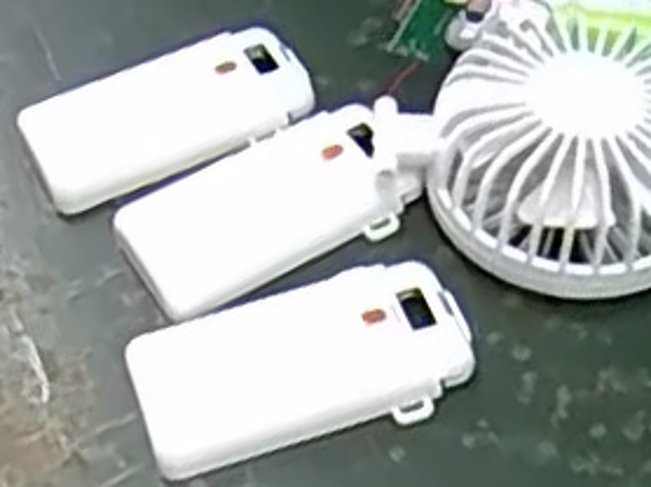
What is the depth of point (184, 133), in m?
0.429
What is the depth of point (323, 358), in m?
0.367
